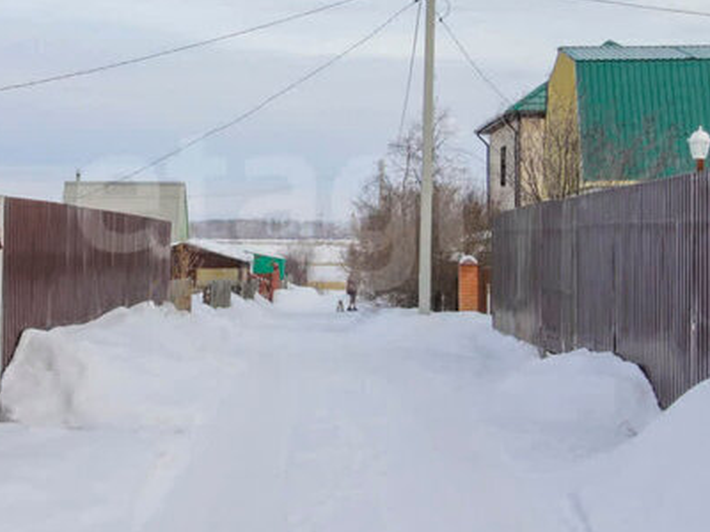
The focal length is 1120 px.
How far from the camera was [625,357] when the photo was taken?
1221 centimetres

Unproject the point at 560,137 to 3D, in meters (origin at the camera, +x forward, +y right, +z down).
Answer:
(29.71, 5.33, -3.37)

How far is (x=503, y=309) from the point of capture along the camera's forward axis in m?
20.9

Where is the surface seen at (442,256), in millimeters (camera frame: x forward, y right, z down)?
(37412, 2891, -322)

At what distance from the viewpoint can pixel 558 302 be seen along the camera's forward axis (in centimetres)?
1578

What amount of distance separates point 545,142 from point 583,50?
598 centimetres

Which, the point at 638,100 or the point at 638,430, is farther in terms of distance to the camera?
the point at 638,100

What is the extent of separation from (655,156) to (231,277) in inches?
840

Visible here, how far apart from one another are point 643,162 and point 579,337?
18053 millimetres

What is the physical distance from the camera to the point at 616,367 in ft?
38.9

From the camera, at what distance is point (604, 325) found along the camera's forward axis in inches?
522

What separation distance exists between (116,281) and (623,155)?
17.6 metres

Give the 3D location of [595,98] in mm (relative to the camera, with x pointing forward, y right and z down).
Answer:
(31728, 6668, -4674)

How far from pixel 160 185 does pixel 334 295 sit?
13.5 m

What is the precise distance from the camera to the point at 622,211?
41.8 ft

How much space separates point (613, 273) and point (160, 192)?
5590cm

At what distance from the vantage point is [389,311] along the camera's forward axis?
34.0 metres

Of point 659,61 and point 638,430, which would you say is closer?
point 638,430

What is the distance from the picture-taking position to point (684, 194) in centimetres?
1070

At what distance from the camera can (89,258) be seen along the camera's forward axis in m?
14.8
